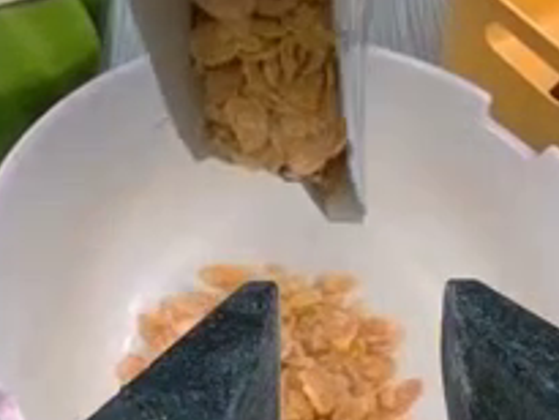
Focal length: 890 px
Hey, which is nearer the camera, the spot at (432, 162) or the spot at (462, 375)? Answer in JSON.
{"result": "spot at (462, 375)"}
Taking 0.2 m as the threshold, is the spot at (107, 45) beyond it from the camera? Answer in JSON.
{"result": true}
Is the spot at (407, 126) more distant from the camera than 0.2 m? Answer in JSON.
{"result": true}
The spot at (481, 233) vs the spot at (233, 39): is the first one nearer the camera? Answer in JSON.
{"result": false}
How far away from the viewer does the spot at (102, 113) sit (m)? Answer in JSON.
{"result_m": 0.28}
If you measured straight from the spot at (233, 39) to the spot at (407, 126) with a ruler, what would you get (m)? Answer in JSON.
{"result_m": 0.14}
